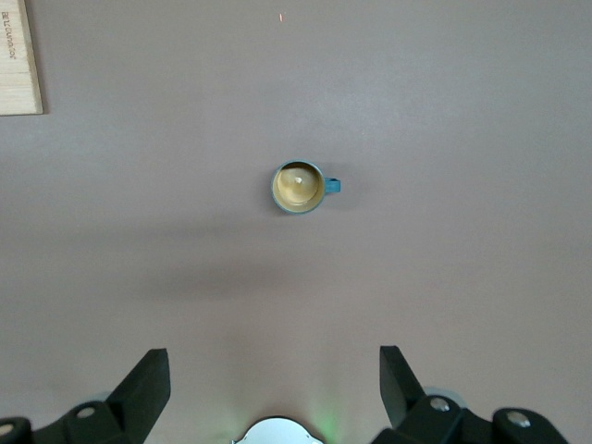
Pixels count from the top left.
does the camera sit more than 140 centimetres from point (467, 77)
No.
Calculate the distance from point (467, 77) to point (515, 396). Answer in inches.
My estimate is 24 inches.
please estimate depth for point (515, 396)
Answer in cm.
Depth: 70 centimetres.
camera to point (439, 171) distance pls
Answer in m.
About 0.62 metres.
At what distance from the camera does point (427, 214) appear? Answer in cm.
It's roughly 63 centimetres from the lens.
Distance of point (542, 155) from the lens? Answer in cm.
Approximately 61 centimetres.
